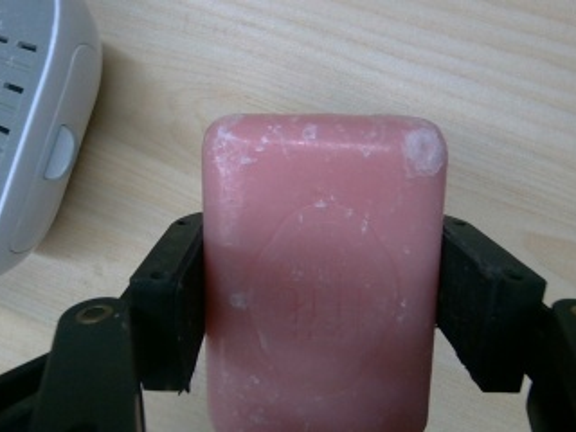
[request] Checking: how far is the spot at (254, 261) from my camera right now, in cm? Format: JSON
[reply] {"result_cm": 8.0}
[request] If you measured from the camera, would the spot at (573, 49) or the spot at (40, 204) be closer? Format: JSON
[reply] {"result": "spot at (40, 204)"}
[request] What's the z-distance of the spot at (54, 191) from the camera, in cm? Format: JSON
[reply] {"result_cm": 14.5}
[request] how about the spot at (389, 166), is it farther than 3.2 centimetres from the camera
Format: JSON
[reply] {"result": true}
